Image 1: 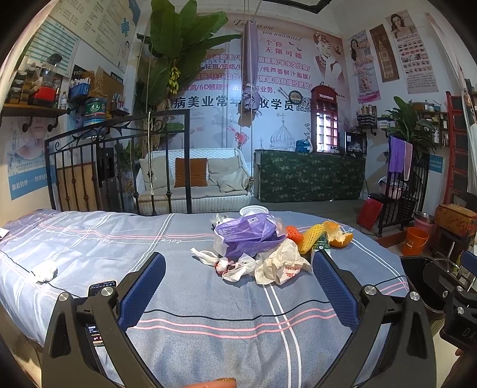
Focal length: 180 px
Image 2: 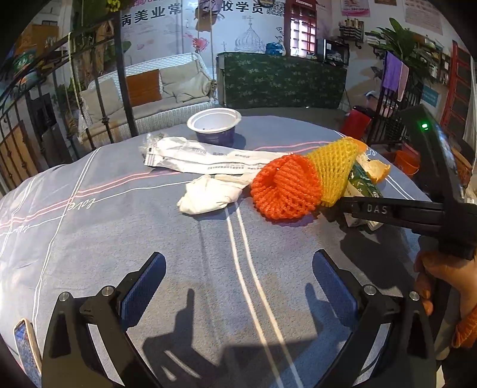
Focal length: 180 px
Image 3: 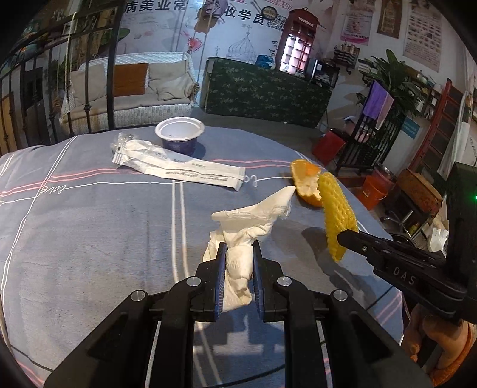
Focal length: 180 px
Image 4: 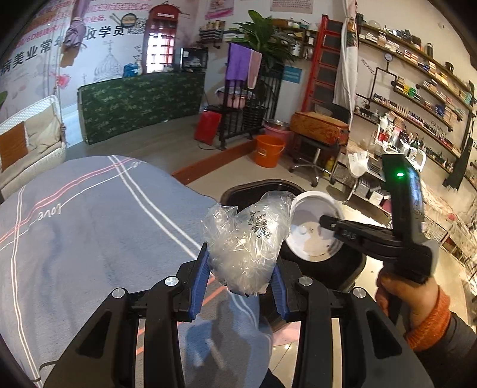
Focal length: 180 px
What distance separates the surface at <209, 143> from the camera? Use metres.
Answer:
1.69
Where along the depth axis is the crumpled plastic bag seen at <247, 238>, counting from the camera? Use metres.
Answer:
0.10
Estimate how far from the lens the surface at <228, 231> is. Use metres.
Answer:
0.10
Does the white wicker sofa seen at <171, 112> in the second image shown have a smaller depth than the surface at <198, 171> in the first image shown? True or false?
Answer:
True
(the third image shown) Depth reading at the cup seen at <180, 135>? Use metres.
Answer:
0.32
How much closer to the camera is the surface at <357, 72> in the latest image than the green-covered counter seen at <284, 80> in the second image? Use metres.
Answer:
0.75
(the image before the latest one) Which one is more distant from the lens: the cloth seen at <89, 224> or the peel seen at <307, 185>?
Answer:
peel
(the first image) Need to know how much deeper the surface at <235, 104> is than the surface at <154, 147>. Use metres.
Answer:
0.37
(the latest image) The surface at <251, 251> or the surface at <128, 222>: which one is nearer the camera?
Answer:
surface at <251, 251>
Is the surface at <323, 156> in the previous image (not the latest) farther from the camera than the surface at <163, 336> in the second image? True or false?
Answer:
True
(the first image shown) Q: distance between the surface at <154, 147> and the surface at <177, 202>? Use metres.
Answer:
1.15
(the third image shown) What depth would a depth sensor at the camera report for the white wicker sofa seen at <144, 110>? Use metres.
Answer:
1.03
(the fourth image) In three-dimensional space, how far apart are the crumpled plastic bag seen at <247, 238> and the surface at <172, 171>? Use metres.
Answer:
1.28
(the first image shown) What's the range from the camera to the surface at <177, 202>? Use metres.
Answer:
1.54
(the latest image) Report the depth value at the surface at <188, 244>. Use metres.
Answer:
0.21
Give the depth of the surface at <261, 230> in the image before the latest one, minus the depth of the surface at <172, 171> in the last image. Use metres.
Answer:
-1.14
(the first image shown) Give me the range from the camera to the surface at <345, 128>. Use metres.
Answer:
2.79
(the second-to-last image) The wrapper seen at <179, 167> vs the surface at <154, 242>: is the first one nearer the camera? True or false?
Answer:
False
